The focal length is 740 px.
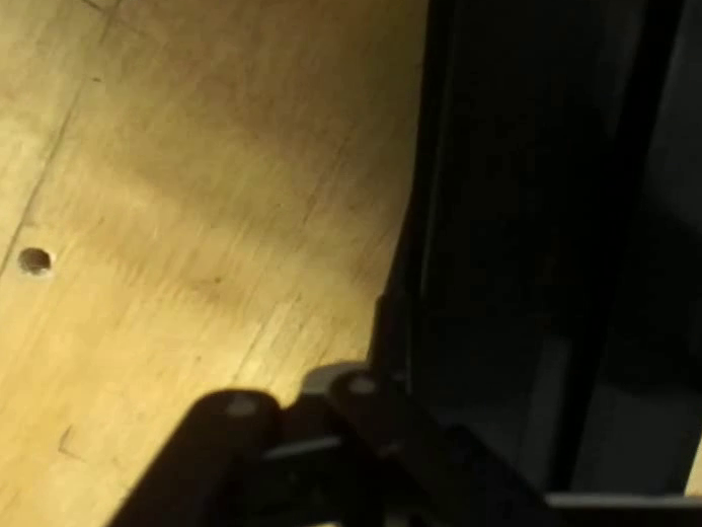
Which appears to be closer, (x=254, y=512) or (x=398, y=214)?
(x=254, y=512)

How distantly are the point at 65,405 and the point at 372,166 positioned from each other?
0.133m

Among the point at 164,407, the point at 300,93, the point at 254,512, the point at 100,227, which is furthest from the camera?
the point at 164,407

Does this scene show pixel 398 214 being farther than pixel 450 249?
Yes

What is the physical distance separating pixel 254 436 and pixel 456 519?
36mm

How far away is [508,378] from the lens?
5.90 inches

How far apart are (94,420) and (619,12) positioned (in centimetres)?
21.3

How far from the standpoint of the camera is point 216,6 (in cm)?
20.3

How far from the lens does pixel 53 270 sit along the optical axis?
24.0 cm

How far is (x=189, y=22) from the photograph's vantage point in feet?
0.673

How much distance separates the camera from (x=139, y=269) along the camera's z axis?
0.776ft

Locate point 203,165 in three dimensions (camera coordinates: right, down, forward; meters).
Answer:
(-0.043, -0.029, 0.221)

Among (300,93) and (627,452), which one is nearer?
(627,452)

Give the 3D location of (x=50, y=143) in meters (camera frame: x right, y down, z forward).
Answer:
(-0.086, -0.035, 0.223)

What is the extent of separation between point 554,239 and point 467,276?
18 mm

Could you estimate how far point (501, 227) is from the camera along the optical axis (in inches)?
5.43

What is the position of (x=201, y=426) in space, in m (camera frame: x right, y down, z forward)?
(-0.022, 0.024, 0.113)

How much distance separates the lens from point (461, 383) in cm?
15.1

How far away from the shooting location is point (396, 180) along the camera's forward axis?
21.7 centimetres

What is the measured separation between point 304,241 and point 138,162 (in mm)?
53

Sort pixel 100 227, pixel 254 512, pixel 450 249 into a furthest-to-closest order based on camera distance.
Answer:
pixel 100 227 → pixel 450 249 → pixel 254 512

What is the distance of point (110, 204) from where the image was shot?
229 mm

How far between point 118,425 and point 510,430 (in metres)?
0.155
